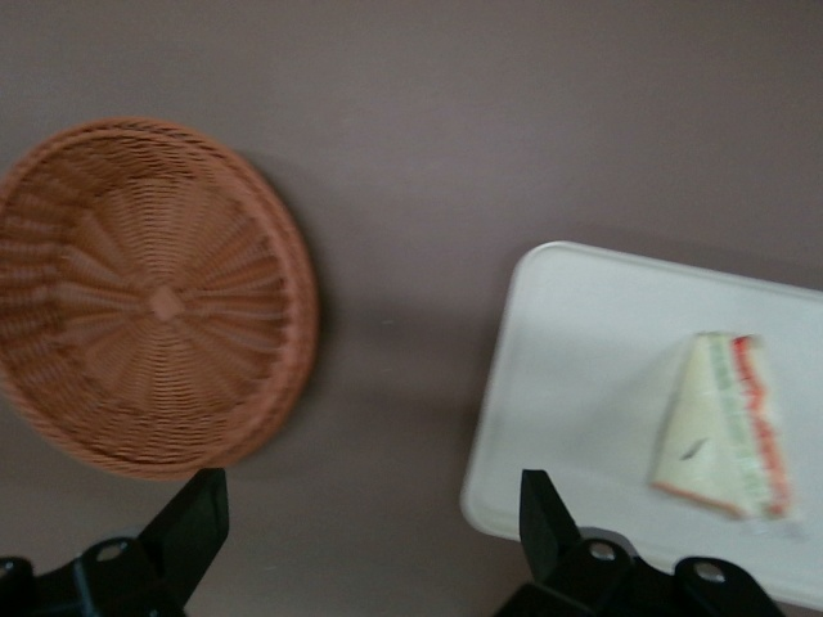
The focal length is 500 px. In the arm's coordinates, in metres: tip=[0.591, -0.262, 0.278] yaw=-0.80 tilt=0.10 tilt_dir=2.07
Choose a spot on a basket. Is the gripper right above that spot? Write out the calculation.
Basket: at (158, 295)
Where the gripper would land: (430, 332)
Offset right in the picture ≈ -0.240 m
Offset up in the picture ≈ 0.033 m
Picture right, in the arm's axes = (cos(yaw), sin(yaw)) = (cos(-0.80), sin(-0.80)) = (0.697, -0.717)
Picture up, in the arm's axes = (-sin(yaw), cos(yaw)) = (0.717, 0.697)
Move = offset right × picture right + offset up × picture up = -0.240 × (0.697, -0.717) + 0.033 × (0.717, 0.697) = (-0.144, 0.195) m
Goal = tip + move = (0.591, -0.262) + (-0.144, 0.195) = (0.447, -0.067) m
Length of the move = √((-0.144)² + 0.195²) = 0.242 m
Lined up (within 0.02 m)? 0.242 ≥ 0.02, so no
